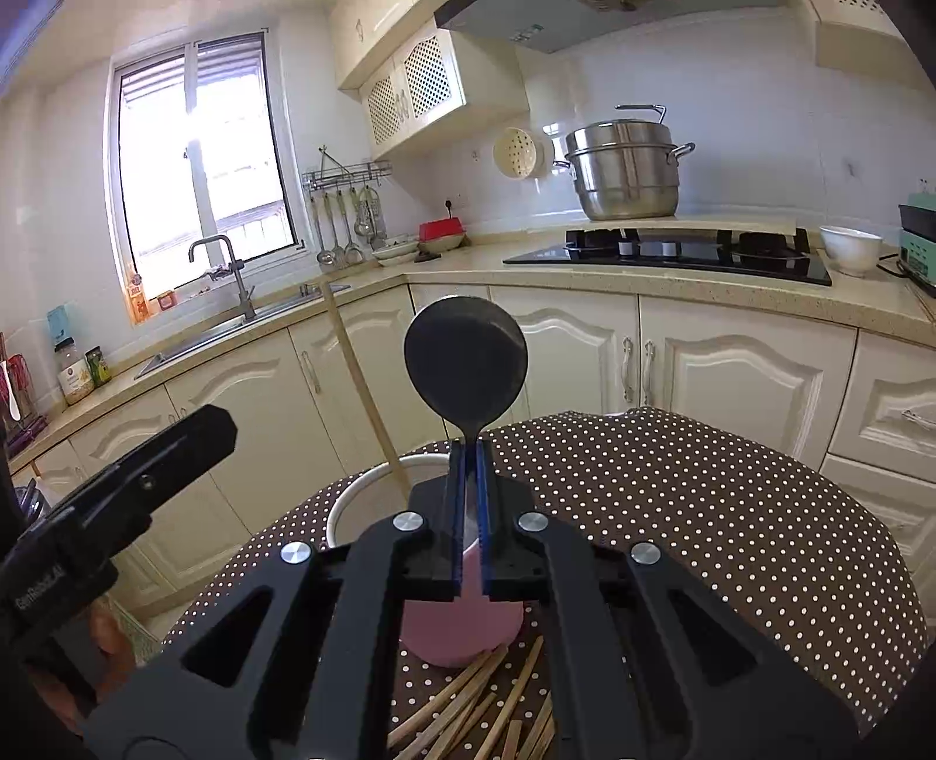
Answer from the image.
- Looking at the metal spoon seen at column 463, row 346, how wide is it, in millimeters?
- Roughly 39 mm.
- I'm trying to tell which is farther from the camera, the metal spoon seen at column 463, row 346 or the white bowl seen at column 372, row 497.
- The white bowl.
